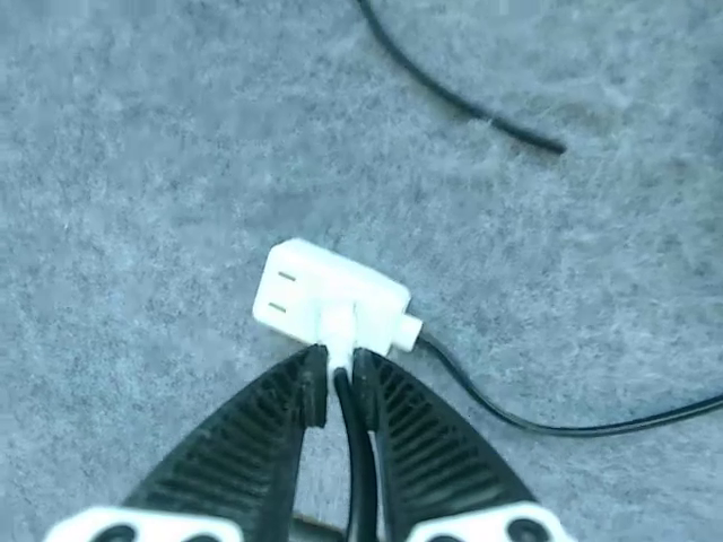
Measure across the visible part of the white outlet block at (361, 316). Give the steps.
True size ~ 5.7 cm
Edges: (264, 274), (415, 339)
Apparent size = sqrt((415 - 264)**2 + (339 - 274)**2) = 164 px
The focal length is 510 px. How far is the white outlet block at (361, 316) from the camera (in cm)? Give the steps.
Depth = focal length * true size / apparent size = 510 * 5.7 / 164 = 17.7 cm
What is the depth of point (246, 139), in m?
0.189
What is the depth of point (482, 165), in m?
0.165
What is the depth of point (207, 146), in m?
0.194
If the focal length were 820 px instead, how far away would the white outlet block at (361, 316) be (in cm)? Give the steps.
Depth = focal length * true size / apparent size = 820 * 5.7 / 164 = 28.5 cm
